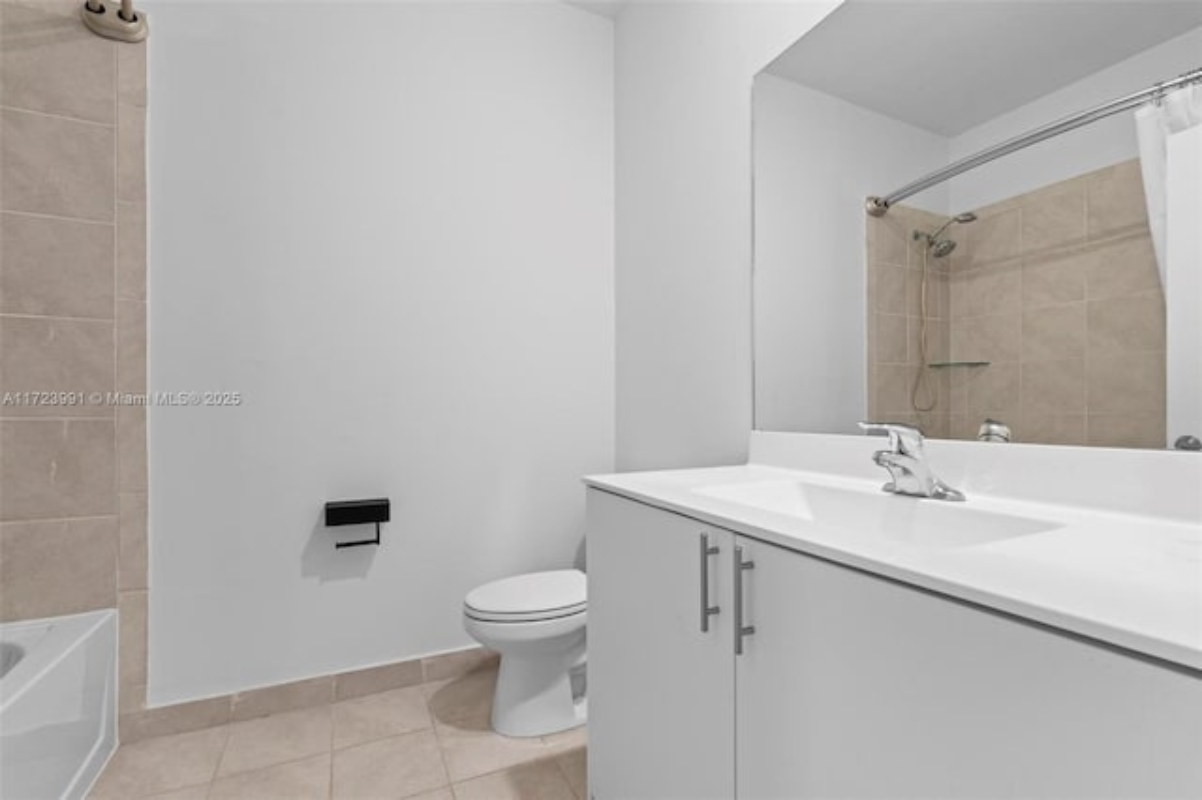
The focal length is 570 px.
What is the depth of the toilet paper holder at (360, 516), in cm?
187.0
